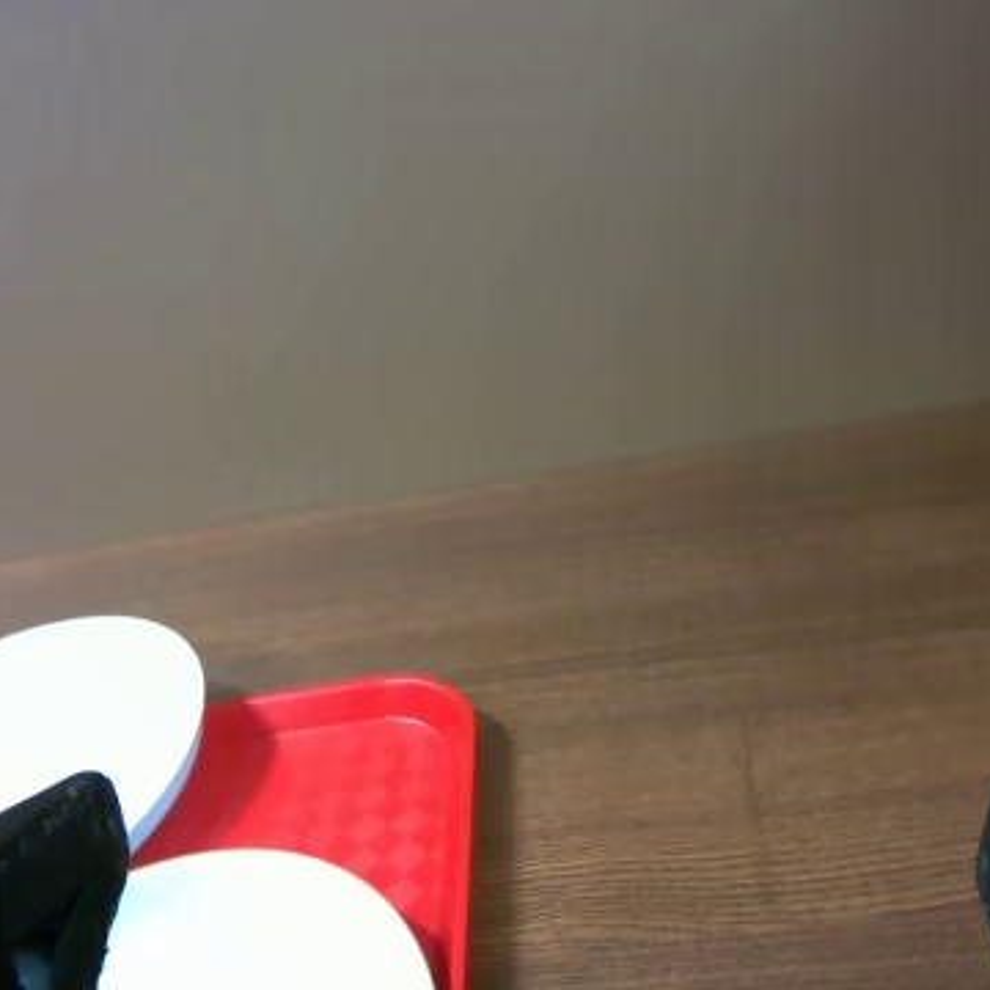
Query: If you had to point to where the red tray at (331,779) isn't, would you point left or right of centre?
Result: right
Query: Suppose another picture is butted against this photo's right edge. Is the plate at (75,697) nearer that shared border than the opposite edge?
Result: no
